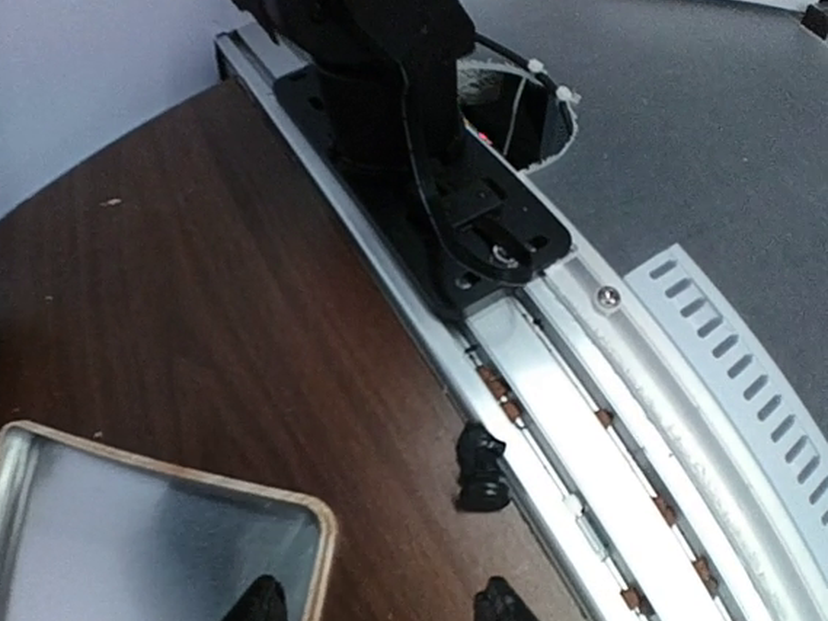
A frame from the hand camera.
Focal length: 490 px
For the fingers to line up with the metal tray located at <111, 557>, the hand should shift 11.2 centimetres to the left.
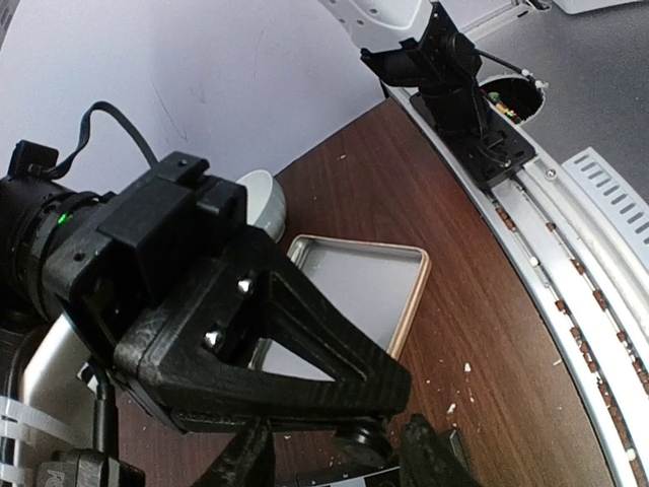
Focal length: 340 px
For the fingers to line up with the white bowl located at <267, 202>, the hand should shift 8.1 centimetres to the left.
